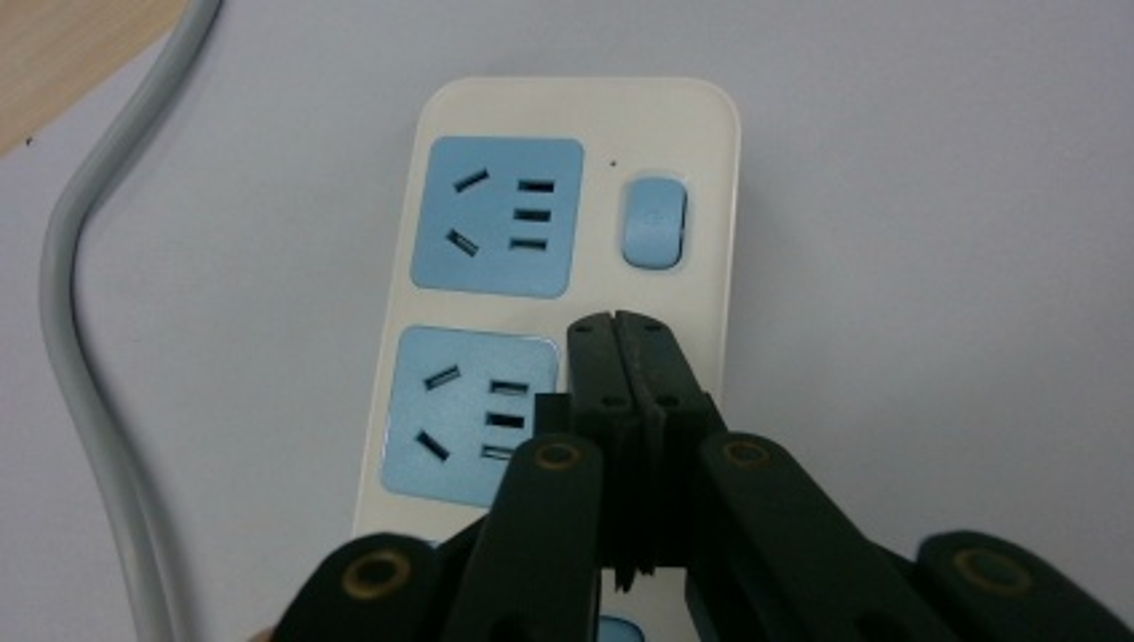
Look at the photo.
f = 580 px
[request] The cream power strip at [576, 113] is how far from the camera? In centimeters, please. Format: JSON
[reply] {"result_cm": 12.1}
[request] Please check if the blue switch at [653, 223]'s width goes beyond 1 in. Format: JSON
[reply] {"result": false}
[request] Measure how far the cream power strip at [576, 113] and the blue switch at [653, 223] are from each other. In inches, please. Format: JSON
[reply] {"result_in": 1.2}
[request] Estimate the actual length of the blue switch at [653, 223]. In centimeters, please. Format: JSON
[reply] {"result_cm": 1.8}
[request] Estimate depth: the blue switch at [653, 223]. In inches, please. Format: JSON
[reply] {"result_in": 4.4}
